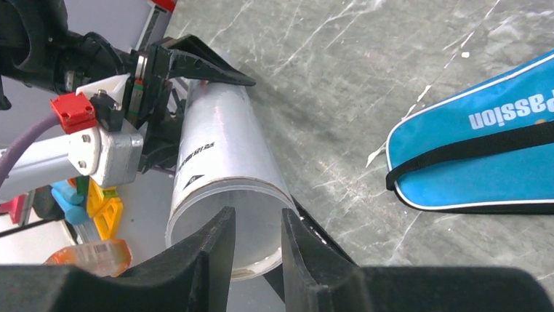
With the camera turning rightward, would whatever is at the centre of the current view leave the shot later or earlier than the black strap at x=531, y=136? earlier
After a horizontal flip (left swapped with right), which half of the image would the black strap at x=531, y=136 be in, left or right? left
